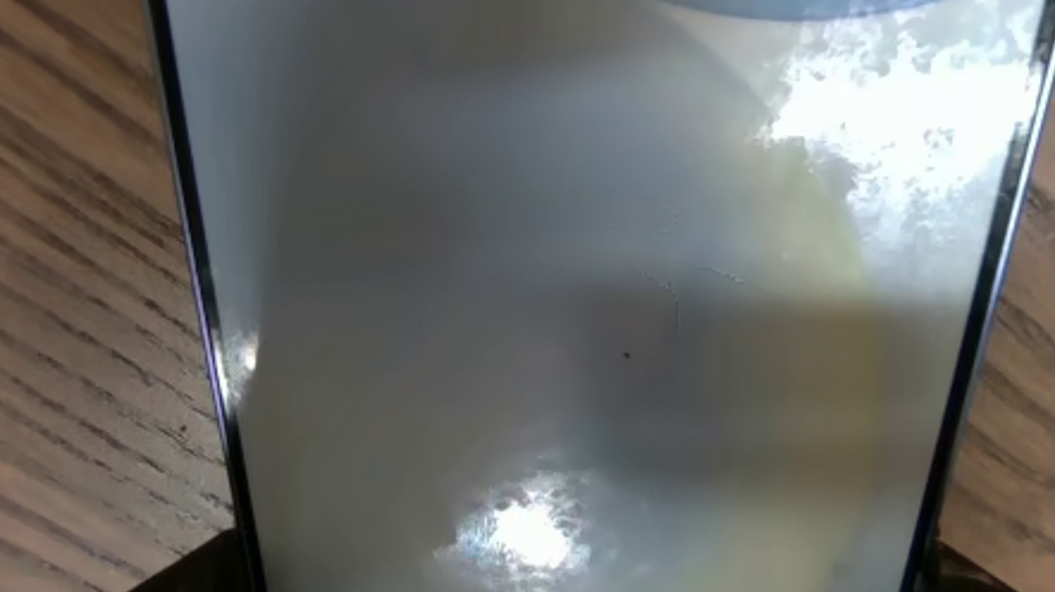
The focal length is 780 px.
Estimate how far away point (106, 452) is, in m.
0.092
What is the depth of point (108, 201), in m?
0.079
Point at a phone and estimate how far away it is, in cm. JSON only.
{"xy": [605, 118], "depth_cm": 7.2}
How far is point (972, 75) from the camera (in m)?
0.071
